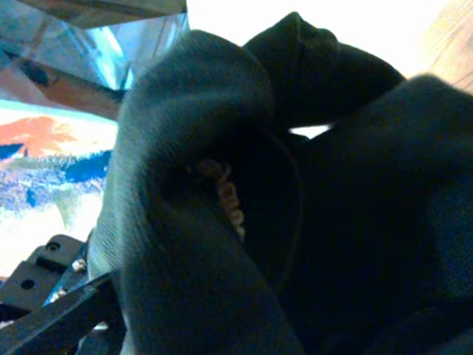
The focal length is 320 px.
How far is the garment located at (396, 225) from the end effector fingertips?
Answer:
0.039 metres
